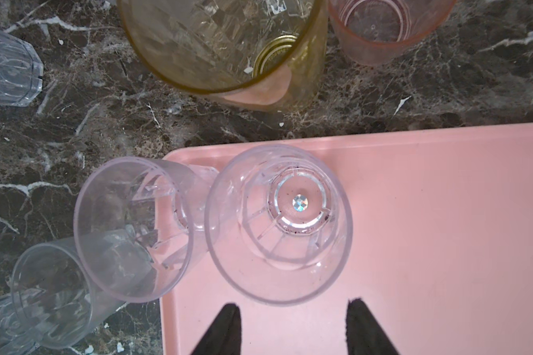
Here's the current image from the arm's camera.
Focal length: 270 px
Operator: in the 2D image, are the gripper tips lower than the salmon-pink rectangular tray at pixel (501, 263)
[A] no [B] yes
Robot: [B] yes
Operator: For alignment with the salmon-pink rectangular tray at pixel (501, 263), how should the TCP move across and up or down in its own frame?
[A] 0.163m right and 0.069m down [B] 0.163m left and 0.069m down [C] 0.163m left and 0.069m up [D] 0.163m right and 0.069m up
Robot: [A] 0.163m right and 0.069m down
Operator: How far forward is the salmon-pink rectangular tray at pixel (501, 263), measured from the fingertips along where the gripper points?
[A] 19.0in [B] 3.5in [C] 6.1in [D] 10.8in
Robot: [B] 3.5in
